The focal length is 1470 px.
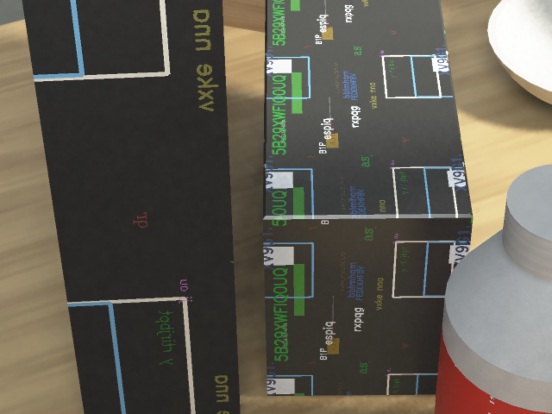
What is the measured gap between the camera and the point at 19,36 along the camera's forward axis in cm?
61.8

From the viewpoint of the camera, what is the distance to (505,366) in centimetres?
36.7

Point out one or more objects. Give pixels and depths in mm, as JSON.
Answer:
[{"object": "box", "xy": [359, 196], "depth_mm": 422}]

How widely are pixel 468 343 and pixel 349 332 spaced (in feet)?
0.26

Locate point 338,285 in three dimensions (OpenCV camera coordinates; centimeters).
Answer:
(1.8, 2.3, 43.3)

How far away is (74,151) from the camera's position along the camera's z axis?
0.38m

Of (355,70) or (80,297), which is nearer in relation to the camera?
(80,297)

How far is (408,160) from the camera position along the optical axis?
43.3 cm

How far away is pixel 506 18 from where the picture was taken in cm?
59.2

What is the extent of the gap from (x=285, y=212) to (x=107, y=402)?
3.29 inches

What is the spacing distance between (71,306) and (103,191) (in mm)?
44

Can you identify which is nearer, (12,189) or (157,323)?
(157,323)

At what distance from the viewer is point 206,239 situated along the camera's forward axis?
1.322 ft

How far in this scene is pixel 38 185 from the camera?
545 millimetres

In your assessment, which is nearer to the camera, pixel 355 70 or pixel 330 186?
pixel 330 186

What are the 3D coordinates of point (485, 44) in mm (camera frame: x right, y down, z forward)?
(87, -67, 609)

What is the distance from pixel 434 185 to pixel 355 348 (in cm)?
6.0

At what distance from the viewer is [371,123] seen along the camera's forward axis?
17.59 inches
